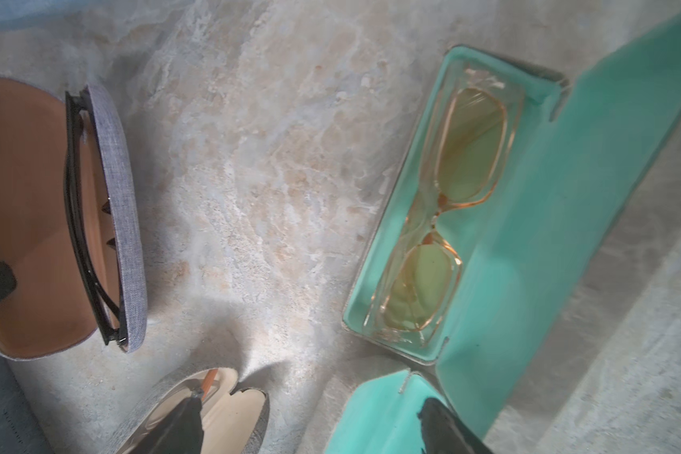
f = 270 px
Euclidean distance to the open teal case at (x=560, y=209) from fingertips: 4.8 inches
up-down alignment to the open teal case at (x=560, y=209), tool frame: up 2.1 inches
